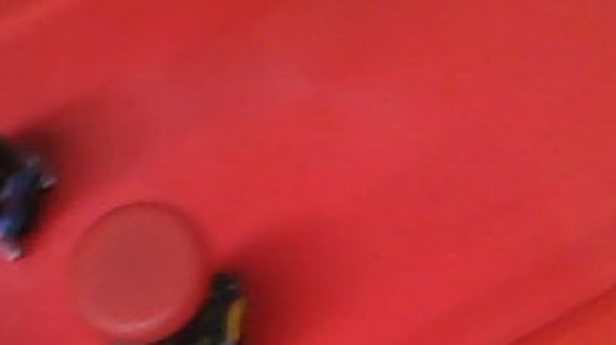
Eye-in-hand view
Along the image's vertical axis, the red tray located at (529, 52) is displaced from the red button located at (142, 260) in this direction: up.
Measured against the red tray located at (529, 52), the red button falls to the left in the image.
